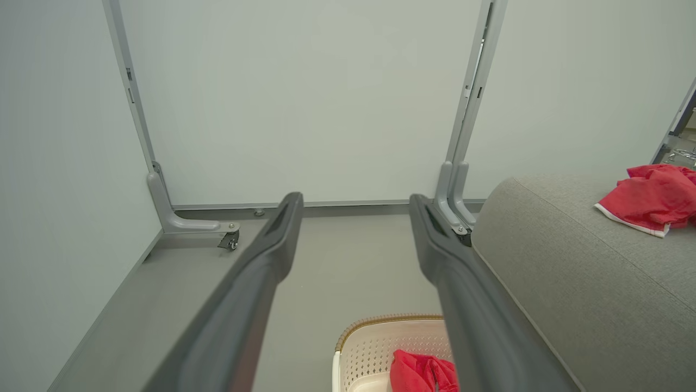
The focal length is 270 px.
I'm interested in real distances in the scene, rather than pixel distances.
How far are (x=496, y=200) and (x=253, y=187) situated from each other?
728mm

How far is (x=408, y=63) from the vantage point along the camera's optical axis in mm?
796

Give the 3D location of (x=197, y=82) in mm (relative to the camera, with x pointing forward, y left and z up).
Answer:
(725, 416, 292)

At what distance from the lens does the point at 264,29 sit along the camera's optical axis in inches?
27.31

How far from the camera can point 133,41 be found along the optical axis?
65.3cm

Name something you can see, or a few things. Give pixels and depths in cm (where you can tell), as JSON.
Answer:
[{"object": "seat garment", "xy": [650, 198]}, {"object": "basket", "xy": [374, 343], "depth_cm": 49.7}]

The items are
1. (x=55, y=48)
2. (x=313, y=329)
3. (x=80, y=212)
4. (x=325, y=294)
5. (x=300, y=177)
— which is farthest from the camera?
(x=300, y=177)

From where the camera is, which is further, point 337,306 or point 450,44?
point 450,44

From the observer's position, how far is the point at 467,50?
804 millimetres

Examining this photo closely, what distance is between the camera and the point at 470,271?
7.2cm

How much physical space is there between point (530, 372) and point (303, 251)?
32.99 inches

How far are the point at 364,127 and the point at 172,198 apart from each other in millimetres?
675

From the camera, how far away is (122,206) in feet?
1.959

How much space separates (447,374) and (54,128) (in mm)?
799

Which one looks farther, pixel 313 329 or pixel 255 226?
pixel 255 226

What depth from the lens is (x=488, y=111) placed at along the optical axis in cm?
90.2

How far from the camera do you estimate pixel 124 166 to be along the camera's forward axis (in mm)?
604

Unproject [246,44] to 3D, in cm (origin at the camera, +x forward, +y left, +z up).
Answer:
(70.4, 27.1, 38.3)
